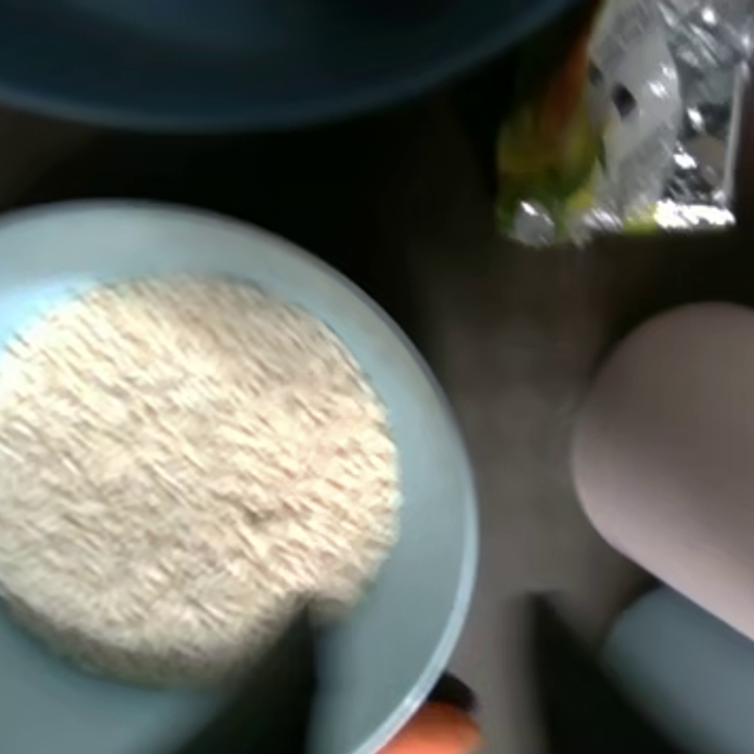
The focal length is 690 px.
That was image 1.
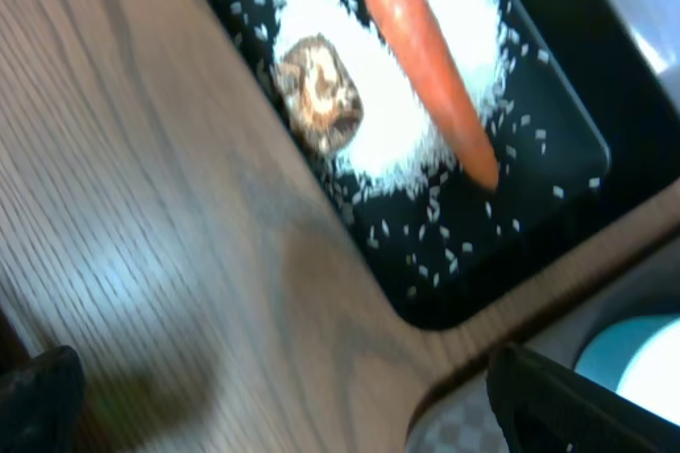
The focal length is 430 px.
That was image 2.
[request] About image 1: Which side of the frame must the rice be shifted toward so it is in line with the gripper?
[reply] right
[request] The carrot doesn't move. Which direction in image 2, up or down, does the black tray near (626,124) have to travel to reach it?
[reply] up
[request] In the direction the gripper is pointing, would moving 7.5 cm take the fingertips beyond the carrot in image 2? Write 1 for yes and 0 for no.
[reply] 0
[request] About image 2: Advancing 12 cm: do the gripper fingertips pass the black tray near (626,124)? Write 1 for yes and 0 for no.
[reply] 0
